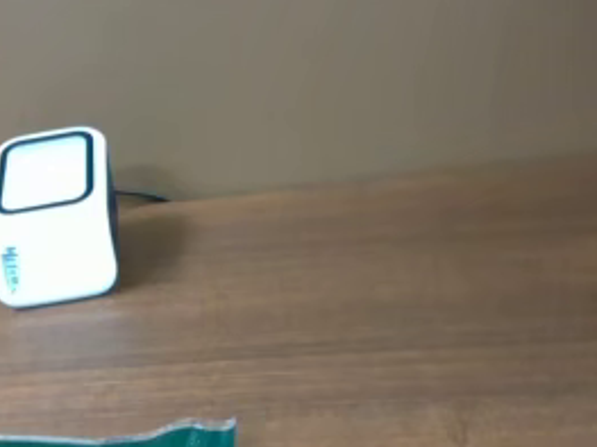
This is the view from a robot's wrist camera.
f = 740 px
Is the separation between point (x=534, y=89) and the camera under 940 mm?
Yes

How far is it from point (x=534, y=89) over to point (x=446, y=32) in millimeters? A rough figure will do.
85

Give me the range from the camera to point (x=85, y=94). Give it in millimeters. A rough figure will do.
584

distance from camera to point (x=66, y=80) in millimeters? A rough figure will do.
579

